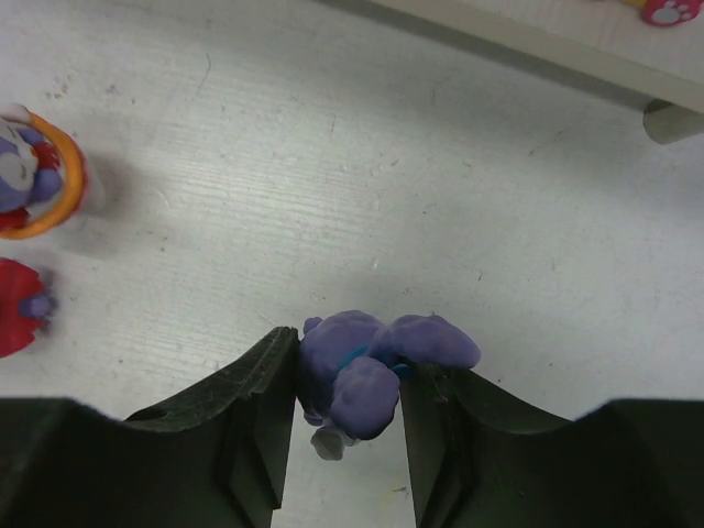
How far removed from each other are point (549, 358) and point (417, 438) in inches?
5.94

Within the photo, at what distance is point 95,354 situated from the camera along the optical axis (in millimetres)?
214

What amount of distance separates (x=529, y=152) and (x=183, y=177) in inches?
6.91

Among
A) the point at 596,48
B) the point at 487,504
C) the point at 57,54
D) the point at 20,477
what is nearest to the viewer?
the point at 20,477

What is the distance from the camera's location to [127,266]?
214 mm

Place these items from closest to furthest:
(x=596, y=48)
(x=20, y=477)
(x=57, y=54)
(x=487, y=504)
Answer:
(x=20, y=477)
(x=487, y=504)
(x=596, y=48)
(x=57, y=54)

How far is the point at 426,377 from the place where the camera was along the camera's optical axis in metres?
0.10

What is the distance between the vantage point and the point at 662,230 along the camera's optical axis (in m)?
0.23

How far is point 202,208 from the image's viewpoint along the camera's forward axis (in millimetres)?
215

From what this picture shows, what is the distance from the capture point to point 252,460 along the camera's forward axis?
0.08 m

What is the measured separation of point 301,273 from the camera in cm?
21.7

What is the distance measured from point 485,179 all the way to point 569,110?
0.06 metres

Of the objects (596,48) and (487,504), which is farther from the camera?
(596,48)

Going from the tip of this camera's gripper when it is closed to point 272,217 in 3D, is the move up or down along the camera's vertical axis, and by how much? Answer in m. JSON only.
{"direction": "up", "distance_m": 0.041}

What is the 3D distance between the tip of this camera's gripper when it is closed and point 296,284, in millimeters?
73

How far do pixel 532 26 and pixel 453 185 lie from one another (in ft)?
0.27

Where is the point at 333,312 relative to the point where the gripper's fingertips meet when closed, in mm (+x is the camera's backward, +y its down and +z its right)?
(-69, 7, -5)

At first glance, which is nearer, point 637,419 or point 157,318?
point 637,419

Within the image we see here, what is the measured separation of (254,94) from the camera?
0.704 feet

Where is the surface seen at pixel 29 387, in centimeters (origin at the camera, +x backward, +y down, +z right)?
(-21.3, 6.2, -15.9)

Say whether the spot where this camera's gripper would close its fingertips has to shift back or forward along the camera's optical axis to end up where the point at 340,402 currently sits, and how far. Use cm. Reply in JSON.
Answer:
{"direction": "back", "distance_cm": 4.6}

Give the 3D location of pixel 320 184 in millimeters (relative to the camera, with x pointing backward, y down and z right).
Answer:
(-217, -39, -15)

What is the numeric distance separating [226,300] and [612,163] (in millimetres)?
210

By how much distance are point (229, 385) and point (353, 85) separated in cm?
17.3

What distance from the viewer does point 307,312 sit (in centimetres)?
21.8

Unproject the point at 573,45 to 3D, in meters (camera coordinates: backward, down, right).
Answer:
(-0.156, -0.079, 0.081)
